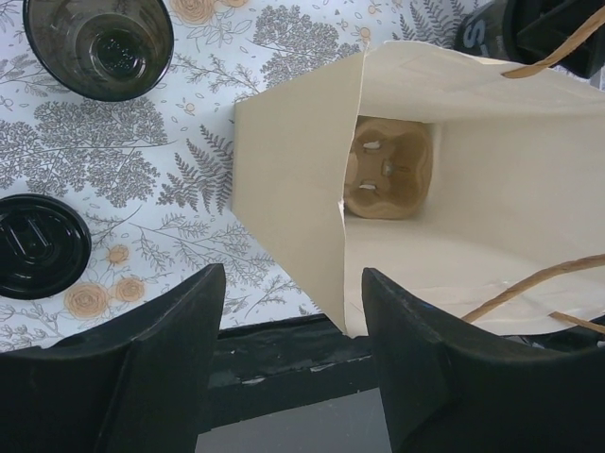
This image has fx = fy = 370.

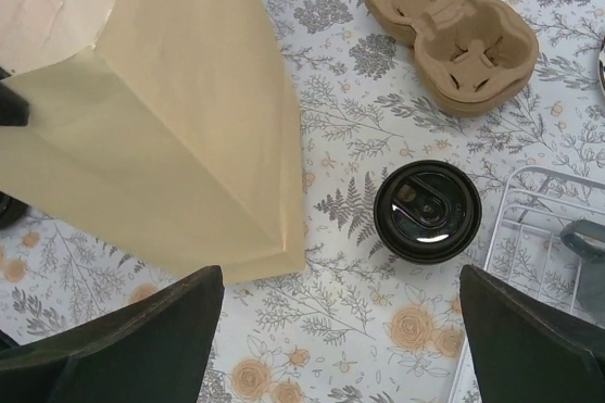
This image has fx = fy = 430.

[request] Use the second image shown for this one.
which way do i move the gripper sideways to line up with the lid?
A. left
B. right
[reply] B
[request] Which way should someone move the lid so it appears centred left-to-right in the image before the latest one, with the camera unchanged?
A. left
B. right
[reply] B
